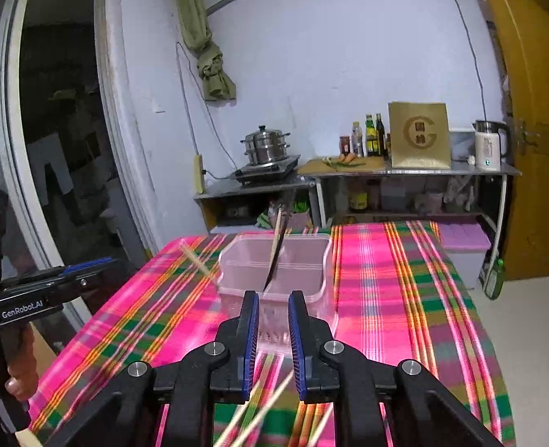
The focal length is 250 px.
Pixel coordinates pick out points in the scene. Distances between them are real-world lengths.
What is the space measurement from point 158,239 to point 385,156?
1366 mm

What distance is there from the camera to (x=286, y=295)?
0.912 feet

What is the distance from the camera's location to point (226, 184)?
1.55 meters

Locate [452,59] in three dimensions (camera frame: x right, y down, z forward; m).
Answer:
(1.091, -1.022, 1.008)

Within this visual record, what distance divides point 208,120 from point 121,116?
632mm

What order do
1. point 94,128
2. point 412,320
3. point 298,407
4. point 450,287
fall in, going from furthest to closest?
point 94,128
point 450,287
point 412,320
point 298,407

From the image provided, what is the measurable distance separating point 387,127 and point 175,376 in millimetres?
1620

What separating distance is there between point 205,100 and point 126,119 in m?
0.67

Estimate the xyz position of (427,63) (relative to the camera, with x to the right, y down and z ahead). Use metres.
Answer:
(0.926, -0.985, 1.096)

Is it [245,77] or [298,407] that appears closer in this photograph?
[298,407]

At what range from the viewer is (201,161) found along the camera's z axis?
4.765 ft

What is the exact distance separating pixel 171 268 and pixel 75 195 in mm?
2927

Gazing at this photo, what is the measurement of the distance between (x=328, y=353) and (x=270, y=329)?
0.26 m

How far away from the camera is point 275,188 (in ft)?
4.18

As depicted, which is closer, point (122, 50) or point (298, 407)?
point (298, 407)

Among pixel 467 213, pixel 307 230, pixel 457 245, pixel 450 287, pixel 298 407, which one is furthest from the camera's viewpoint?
pixel 467 213

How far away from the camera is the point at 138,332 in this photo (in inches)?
15.96

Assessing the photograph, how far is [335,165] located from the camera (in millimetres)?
1223

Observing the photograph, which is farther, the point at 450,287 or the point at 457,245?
the point at 457,245

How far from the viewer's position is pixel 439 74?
1.09 m

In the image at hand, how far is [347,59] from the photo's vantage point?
1.28m

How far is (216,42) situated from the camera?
4.814ft

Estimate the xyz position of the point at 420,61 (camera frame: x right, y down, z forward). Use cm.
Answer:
(88.3, -99.6, 111.0)
